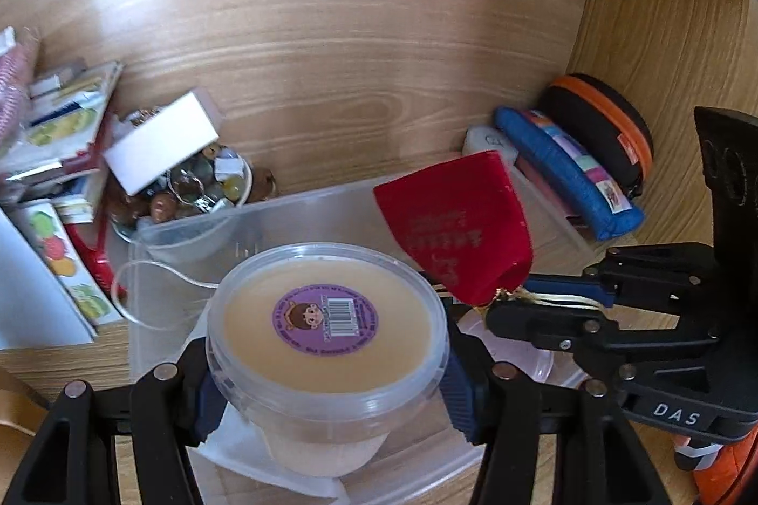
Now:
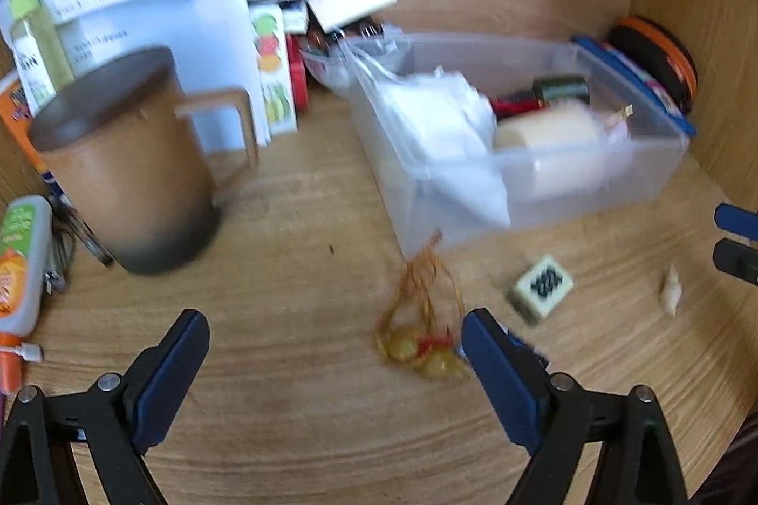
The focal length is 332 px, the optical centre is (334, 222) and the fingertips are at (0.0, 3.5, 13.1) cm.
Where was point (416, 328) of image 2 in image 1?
out of view
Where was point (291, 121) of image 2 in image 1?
[114, 314]
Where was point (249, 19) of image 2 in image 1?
[20, 227]
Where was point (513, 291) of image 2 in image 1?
out of view
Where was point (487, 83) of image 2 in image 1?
[357, 238]
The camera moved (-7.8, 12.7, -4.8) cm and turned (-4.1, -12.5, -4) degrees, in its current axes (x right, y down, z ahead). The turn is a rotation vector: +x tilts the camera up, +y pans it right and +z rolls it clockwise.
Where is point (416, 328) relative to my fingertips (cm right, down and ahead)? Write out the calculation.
Match in image 1: out of view, so can't triangulate
Depth by eye ≈ 15.9 cm
Right of the camera ≈ 4.2 cm
Down from the camera ≈ 5.4 cm
Offset = (right, down, depth) − fingertips = (4.2, 5.4, 15.9) − (0.0, 3.5, 13.1) = (4.2, 1.9, 2.8) cm
Would closing now pinch that exact spot? no
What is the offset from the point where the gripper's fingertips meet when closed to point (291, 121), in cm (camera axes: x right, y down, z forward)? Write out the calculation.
Match in image 1: (114, 314)
Lens distortion: too large to triangulate
Depth by eye ≈ 27.3 cm
Right of the camera ≈ -3.7 cm
Down from the camera ≈ -8.6 cm
Offset = (right, down, depth) − fingertips = (-3.7, -8.6, 27.3) − (0.0, 3.5, 13.1) = (-3.7, -12.1, 14.2) cm
Would closing now pinch that exact spot? no
